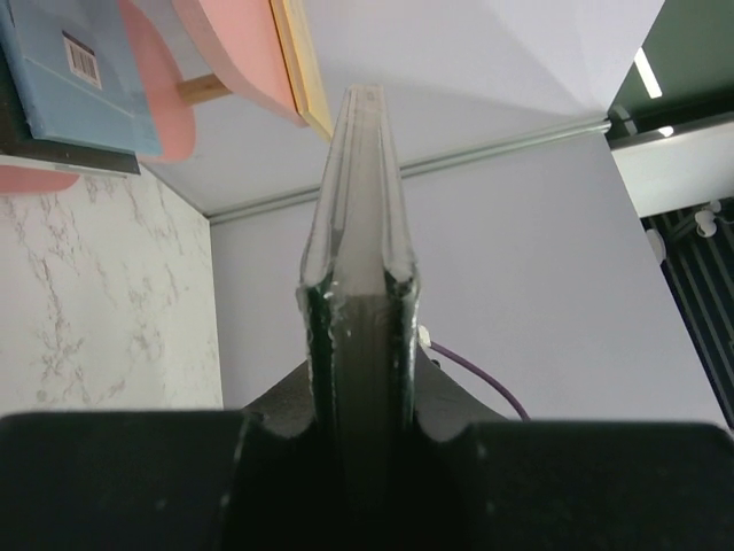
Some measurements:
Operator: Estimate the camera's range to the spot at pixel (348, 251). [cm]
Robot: 7 cm.
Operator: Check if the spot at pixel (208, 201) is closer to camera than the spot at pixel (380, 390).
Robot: No.
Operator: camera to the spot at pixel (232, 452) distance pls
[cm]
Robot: 4 cm.
